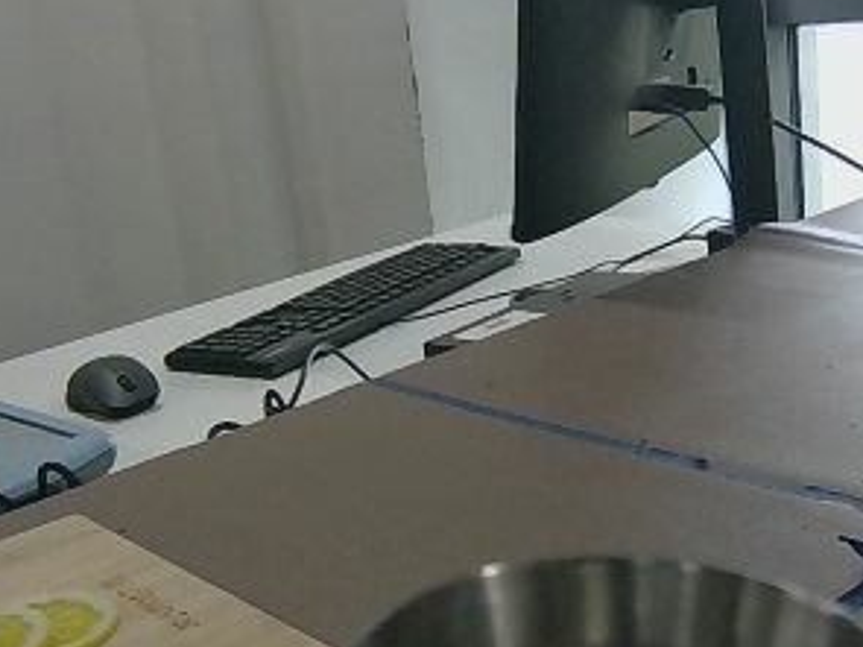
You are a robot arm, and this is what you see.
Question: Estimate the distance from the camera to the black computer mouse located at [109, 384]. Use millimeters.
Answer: Roughly 1184 millimeters.

